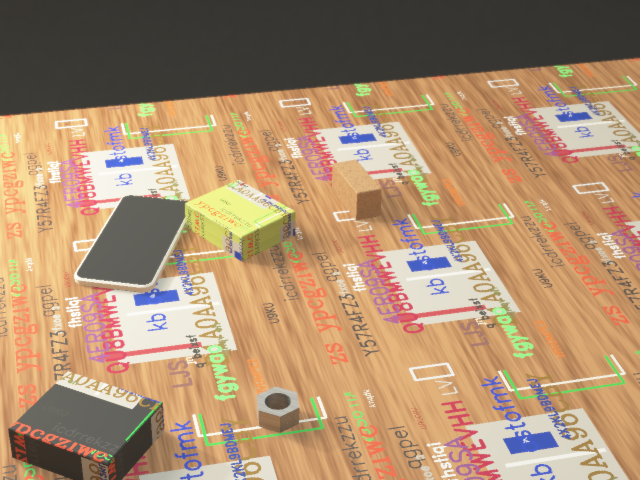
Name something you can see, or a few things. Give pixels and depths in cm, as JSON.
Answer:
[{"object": "phone", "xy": [134, 244], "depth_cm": 121.6}]

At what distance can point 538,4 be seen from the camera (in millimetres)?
3811

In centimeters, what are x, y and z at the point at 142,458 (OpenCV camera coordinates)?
(-13.6, 16.7, 97.6)

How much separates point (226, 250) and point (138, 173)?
183 millimetres

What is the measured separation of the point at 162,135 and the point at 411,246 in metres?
0.344

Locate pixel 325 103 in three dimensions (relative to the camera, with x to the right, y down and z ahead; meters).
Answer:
(0.006, -0.160, 1.495)

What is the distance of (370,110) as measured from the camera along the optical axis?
1.482m

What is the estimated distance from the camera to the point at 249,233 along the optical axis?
1199mm

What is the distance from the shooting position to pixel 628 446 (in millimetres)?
997

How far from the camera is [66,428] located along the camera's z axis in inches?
37.75

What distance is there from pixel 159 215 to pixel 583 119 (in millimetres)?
520

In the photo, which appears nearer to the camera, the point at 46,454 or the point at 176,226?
the point at 46,454

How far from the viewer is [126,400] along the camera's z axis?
38.88 inches

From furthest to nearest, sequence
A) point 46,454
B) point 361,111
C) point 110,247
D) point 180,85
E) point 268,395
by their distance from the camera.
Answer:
point 180,85, point 361,111, point 110,247, point 268,395, point 46,454

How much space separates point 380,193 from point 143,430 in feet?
1.327

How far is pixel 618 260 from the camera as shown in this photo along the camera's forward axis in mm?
1222

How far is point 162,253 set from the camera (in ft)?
3.948

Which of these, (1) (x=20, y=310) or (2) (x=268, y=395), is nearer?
(2) (x=268, y=395)
